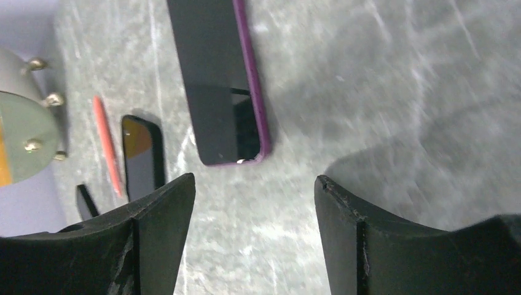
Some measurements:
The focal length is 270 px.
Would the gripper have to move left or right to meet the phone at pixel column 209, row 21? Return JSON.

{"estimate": "left"}

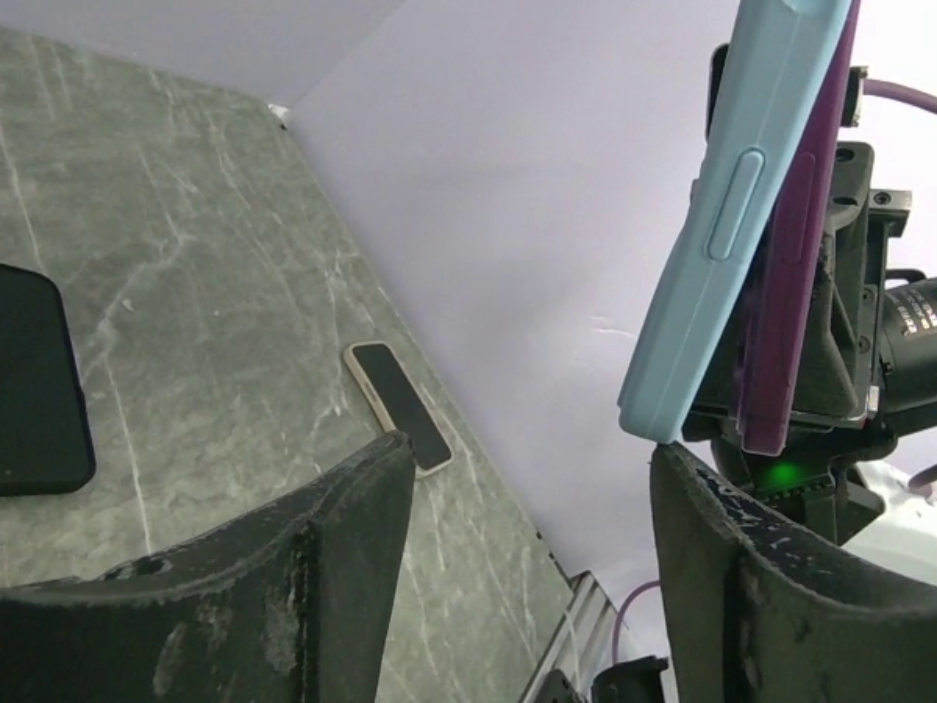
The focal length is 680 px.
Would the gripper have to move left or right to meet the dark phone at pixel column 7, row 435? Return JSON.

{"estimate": "left"}

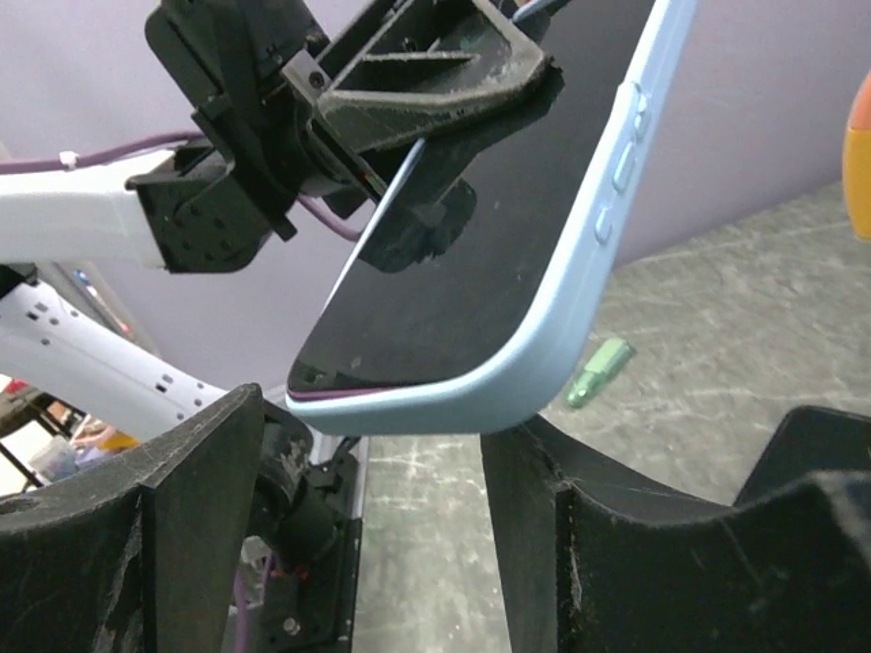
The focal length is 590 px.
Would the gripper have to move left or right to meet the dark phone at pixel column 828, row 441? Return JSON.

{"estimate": "right"}

